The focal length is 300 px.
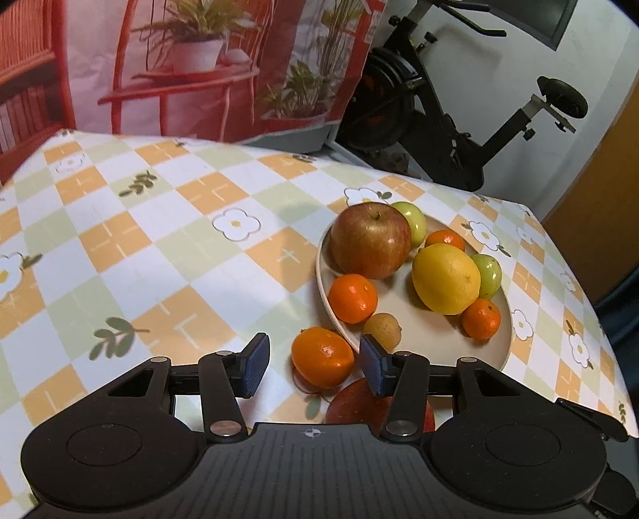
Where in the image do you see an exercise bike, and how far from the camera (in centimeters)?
(441,146), 105.7 centimeters

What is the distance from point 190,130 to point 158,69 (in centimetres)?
21.9

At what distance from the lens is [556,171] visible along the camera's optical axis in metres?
0.946

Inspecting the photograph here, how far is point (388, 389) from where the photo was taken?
4.05 inches

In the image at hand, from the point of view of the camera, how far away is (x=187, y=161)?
1.012 feet

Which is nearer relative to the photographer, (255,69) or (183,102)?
(183,102)

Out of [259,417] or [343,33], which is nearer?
[259,417]

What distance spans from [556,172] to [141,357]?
59.47 inches

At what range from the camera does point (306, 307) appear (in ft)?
0.750

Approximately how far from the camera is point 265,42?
65.0 centimetres

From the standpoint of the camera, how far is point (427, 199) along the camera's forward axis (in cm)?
38.3

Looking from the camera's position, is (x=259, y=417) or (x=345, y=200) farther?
(x=345, y=200)

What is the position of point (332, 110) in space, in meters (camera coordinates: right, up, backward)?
(0.075, 0.646, -1.088)

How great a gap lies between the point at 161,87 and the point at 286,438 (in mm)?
764

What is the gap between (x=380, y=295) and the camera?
24.8 centimetres

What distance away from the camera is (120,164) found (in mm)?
279

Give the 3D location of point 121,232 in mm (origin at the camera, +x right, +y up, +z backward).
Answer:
(-170, 34, -224)

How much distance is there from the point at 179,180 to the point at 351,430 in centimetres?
29.9
